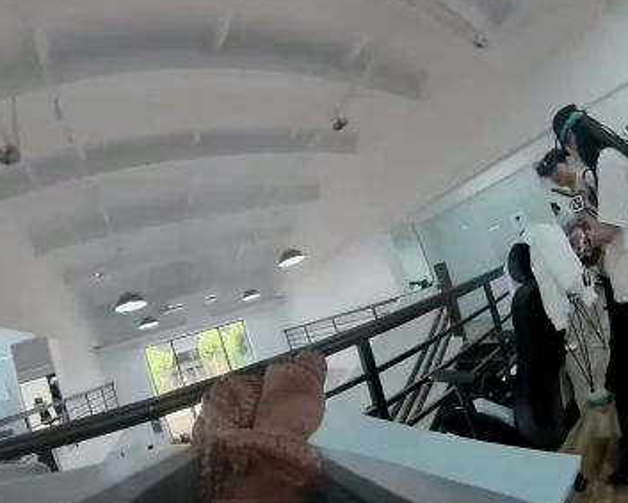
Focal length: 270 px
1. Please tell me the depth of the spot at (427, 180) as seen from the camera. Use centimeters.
around 413.7 cm
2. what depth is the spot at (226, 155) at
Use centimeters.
around 366.9 cm
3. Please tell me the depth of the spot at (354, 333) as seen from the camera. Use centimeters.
around 124.7 cm
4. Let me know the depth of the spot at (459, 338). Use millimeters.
around 3885 mm
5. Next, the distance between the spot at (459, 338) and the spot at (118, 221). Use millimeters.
around 5753 mm
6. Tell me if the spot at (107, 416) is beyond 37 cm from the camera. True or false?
true
